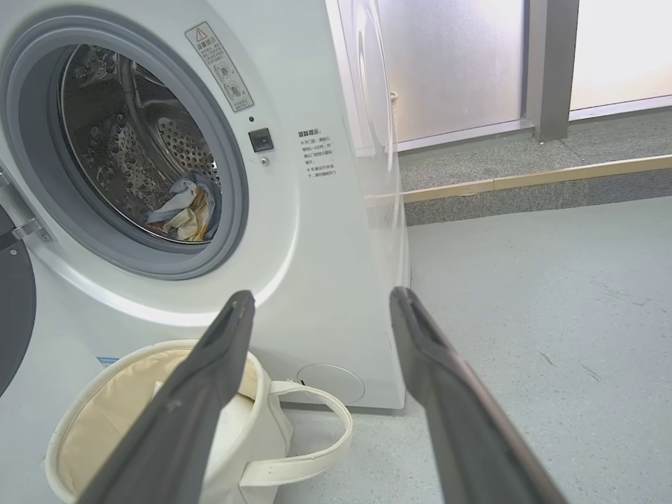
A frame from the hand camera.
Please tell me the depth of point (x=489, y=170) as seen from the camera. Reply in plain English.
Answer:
That's 103.9 centimetres.
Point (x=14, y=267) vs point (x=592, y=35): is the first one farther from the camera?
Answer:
no
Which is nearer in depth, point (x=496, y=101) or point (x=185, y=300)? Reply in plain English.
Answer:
Closer: point (x=185, y=300)
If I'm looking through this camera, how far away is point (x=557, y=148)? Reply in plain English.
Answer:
The depth is 107.2 centimetres.
